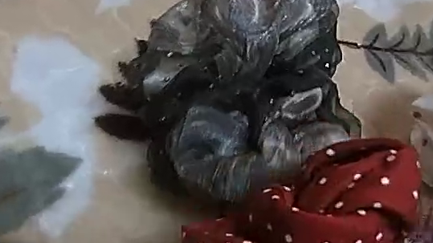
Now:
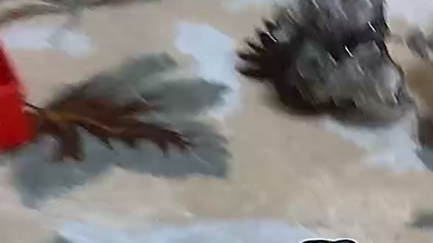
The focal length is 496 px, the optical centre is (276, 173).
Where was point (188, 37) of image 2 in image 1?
[32, 66]
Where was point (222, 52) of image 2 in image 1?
[78, 90]
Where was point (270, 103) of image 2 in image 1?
[139, 191]
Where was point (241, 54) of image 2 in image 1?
[107, 92]
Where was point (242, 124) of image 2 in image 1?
out of view
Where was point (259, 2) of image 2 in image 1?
out of view
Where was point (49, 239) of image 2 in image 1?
out of view
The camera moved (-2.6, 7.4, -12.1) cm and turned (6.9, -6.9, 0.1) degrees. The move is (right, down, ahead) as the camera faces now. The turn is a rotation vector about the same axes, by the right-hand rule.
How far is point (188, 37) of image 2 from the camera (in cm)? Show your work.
In image 1: (32, 66)
Lens distortion: too large to triangulate
Depth ≈ 34.8 cm
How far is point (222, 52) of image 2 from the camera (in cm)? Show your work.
In image 1: (78, 90)
Lens distortion: too large to triangulate
Depth ≈ 33.9 cm
